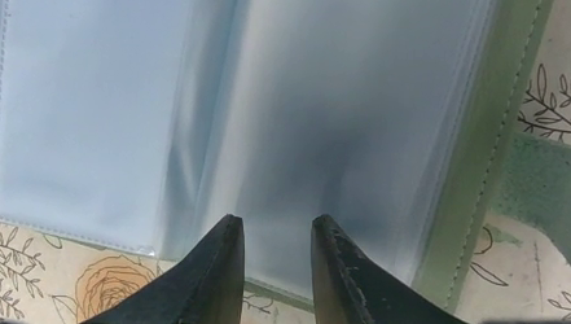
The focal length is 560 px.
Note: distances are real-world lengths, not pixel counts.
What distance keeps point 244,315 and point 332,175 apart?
54 mm

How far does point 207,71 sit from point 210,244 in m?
0.053

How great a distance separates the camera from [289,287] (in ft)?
0.523

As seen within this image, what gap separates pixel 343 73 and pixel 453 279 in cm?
6.1

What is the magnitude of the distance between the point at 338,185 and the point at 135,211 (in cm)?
6.0

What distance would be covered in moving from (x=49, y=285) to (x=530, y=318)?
0.151 meters

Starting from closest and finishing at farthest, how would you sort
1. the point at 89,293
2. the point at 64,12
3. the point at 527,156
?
the point at 527,156 < the point at 64,12 < the point at 89,293

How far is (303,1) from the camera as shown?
142mm

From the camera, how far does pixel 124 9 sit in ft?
0.498

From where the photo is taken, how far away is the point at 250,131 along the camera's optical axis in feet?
0.500

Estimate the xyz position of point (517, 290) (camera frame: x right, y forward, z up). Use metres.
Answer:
(0.059, 0.143, -0.033)

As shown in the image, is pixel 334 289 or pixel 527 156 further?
pixel 527 156

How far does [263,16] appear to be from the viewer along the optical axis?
146 millimetres

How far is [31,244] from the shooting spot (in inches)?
7.51

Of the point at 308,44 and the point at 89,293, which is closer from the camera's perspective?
the point at 308,44

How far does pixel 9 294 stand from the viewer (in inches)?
7.77

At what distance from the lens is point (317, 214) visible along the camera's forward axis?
151 mm

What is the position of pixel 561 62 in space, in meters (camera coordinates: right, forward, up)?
(0.065, 0.132, 0.023)

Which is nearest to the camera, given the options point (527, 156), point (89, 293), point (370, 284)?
point (370, 284)

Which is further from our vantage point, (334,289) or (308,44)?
(308,44)

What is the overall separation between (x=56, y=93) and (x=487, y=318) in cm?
13.5

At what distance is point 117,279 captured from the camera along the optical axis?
182 millimetres

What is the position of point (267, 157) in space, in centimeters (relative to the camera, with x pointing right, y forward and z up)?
(-0.5, 15.3, 0.1)
